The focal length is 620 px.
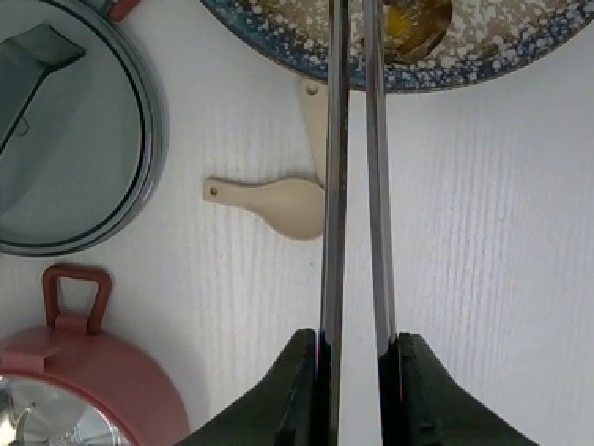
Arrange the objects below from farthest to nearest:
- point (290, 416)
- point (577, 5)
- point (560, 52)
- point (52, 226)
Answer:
point (52, 226)
point (560, 52)
point (577, 5)
point (290, 416)

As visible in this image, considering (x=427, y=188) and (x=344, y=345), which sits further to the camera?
(x=344, y=345)

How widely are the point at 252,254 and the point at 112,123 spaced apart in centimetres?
10.3

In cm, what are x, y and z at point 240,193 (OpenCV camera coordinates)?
(-3.1, -1.6, 35.2)

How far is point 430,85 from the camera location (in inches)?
12.41

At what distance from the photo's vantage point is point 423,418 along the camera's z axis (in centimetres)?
8.9

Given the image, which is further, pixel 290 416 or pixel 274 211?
pixel 274 211

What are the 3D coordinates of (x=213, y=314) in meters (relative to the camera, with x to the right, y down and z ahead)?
(-0.049, 0.055, 0.372)

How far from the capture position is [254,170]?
35.4 centimetres

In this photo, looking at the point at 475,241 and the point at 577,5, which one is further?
the point at 475,241

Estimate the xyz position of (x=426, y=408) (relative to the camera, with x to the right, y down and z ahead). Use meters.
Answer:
(0.020, 0.029, 0.092)

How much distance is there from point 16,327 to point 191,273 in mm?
112

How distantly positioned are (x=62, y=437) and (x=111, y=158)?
0.182 metres

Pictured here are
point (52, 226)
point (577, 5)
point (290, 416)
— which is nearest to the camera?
point (290, 416)

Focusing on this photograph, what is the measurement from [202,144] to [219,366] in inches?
5.24

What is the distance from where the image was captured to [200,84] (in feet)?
1.145

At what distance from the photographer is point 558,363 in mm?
354

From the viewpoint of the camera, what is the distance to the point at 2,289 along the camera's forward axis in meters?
0.382

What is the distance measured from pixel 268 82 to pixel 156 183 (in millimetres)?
85

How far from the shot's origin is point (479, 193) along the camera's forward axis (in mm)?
342

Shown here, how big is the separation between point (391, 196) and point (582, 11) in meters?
0.137

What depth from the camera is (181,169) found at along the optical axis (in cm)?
35.9

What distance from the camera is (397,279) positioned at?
35.6cm
